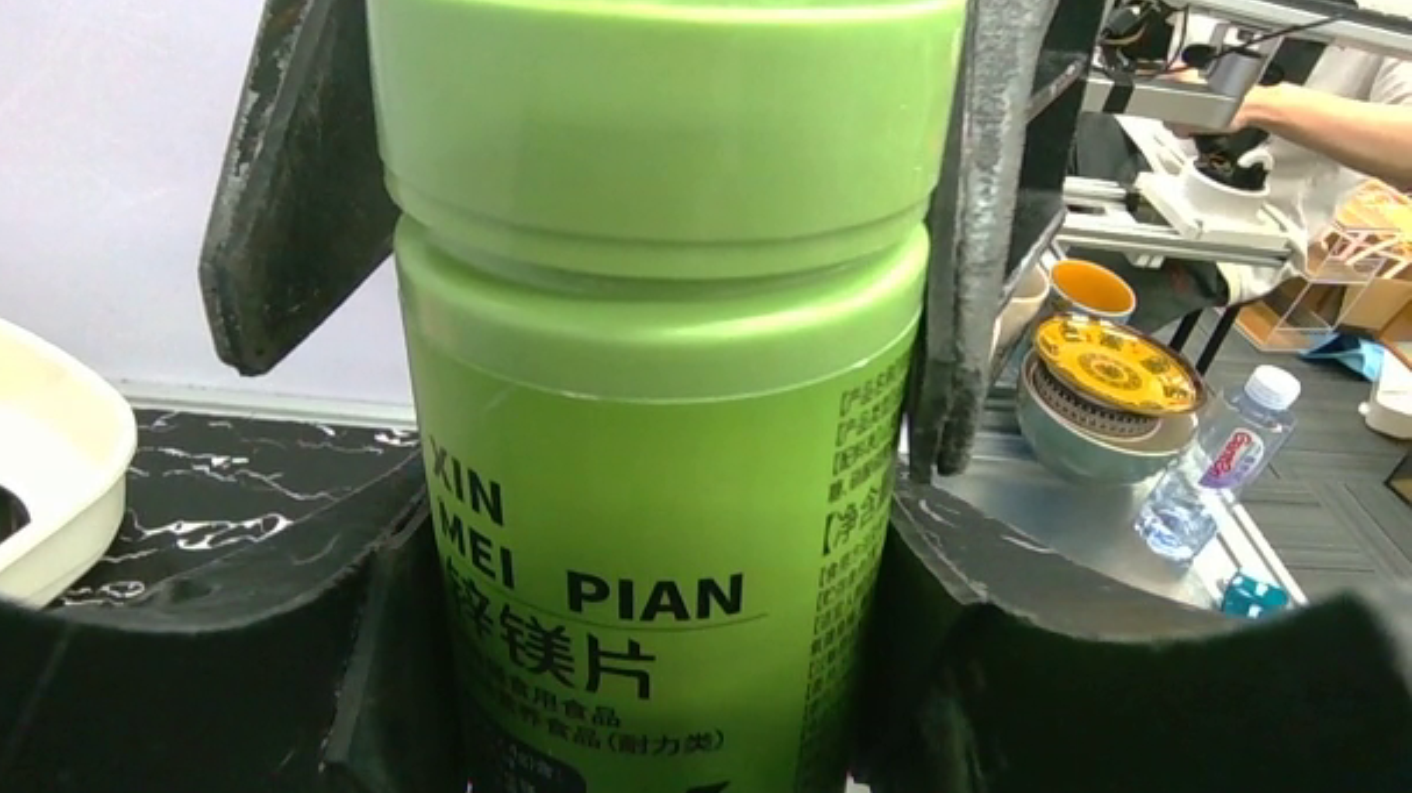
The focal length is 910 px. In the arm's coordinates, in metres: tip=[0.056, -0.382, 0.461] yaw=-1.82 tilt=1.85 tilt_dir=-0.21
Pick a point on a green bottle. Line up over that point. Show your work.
Green bottle: at (659, 145)
Spot straight below the gripper: (659, 433)
Error right in the image ~ -0.008 m
Error up in the image ~ -0.054 m (measured parallel to the ground, though from here the point appears above the landing spot)
Image right, in the arm's axes = (cos(yaw), sin(yaw)) = (cos(-1.82), sin(-1.82)) = (-0.247, -0.969)
Image up, in the arm's axes = (-sin(yaw), cos(yaw)) = (0.969, -0.247)
Move = error right * image right + error up * image up = -0.008 * (-0.247, -0.969) + (-0.054) * (0.969, -0.247) = (-0.050, 0.021) m
New position = tip + move = (0.056, -0.382) + (-0.050, 0.021) = (0.006, -0.361) m
Length of the move = sqrt((-0.050)**2 + 0.021**2) = 0.054 m
Lined up to begin with (within 0.02 m)? 0.054 >= 0.02, so no
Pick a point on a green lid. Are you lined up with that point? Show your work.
Green lid: at (612, 103)
Spot straight below the gripper: (659, 433)
Error right in the image ~ -0.011 m
Error up in the image ~ -0.052 m (measured parallel to the ground, though from here the point appears above the landing spot)
Image right, in the arm's axes = (cos(yaw), sin(yaw)) = (cos(-1.82), sin(-1.82)) = (-0.247, -0.969)
Image up, in the arm's axes = (-sin(yaw), cos(yaw)) = (0.969, -0.247)
Move = error right * image right + error up * image up = -0.011 * (-0.247, -0.969) + (-0.052) * (0.969, -0.247) = (-0.048, 0.024) m
New position = tip + move = (0.056, -0.382) + (-0.048, 0.024) = (0.008, -0.358) m
Length of the move = sqrt((-0.048)**2 + 0.024**2) = 0.054 m
Lined up (within 0.02 m)? 0.054 >= 0.02, so no
